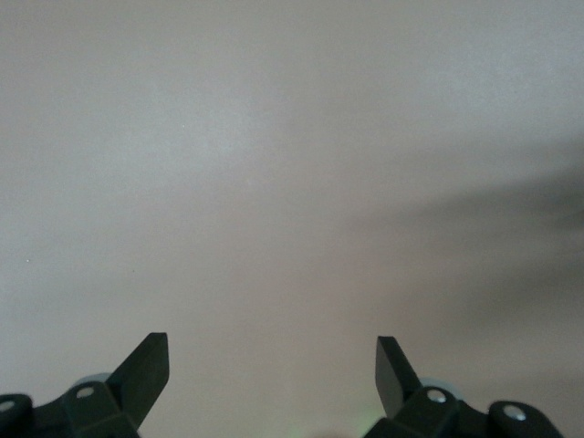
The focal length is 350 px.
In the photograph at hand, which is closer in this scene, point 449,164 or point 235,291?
point 449,164

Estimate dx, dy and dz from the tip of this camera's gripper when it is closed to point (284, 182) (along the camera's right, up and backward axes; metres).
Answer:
(-0.007, 0.127, -0.407)

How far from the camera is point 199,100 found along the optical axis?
554 millimetres

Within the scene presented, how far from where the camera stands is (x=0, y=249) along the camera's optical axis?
0.63 metres

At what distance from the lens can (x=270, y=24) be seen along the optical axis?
0.52 metres

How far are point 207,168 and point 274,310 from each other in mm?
268

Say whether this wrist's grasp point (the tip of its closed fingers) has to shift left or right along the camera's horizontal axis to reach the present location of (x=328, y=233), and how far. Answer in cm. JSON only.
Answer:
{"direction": "right", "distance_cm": 6.5}

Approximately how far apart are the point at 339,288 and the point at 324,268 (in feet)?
0.15

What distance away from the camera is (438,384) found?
0.62 metres

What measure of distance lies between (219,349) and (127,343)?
174 mm

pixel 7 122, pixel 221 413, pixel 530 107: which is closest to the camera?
pixel 530 107

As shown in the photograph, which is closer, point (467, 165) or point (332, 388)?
point (467, 165)

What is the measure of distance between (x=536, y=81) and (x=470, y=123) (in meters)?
0.11

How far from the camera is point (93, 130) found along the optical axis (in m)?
0.57

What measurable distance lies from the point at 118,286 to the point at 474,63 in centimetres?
68.7

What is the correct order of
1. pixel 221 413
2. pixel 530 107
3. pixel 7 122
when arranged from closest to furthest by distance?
1. pixel 530 107
2. pixel 7 122
3. pixel 221 413

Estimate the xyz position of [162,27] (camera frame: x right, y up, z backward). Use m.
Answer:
(-0.201, 0.298, -0.535)

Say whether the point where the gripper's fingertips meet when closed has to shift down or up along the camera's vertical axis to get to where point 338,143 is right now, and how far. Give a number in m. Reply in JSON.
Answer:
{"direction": "up", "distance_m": 0.186}

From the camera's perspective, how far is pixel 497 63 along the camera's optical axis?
0.52 metres

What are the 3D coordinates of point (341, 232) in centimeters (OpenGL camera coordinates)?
(7.7, -1.5, -58.2)

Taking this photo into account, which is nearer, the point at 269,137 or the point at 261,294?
the point at 269,137

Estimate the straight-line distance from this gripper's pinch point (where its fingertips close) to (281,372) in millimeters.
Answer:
523

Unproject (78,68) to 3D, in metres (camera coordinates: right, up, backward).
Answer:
(-0.344, 0.244, -0.555)

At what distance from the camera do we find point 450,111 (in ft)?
1.75

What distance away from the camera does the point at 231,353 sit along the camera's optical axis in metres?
0.64

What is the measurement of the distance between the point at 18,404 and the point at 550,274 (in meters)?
0.69

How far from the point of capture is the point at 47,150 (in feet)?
1.92
